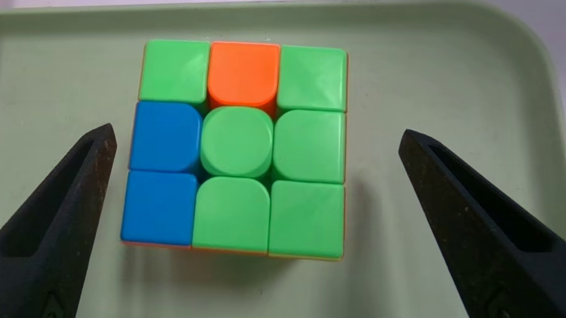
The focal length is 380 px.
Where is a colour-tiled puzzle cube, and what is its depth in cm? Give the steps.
Pixel: (239, 152)
Edge pixels: (133, 139), (345, 155)
Size in the image = sqrt((345 - 133)^2 + (155 - 139)^2) = 213 px
True size ≈ 5.4 cm
Distance = focal length * true size / size in the image = 380 * 5.4 / 213 = 9.6 cm
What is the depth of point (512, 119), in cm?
15.1
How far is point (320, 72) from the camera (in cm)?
10.0
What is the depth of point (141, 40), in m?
0.167
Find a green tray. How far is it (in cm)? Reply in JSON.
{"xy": [4, 81], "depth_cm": 16.7}
